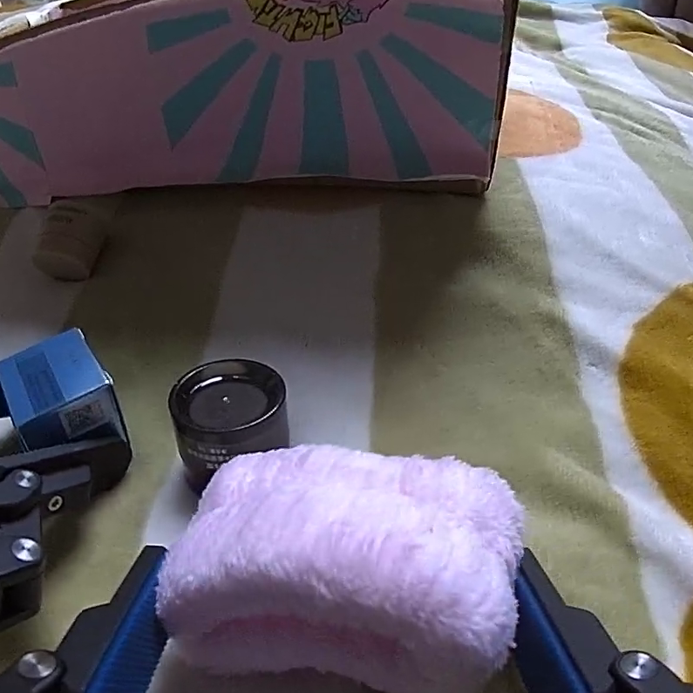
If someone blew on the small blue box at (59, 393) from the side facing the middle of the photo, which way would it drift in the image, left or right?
left
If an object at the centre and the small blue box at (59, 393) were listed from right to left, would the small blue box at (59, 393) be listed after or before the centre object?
after
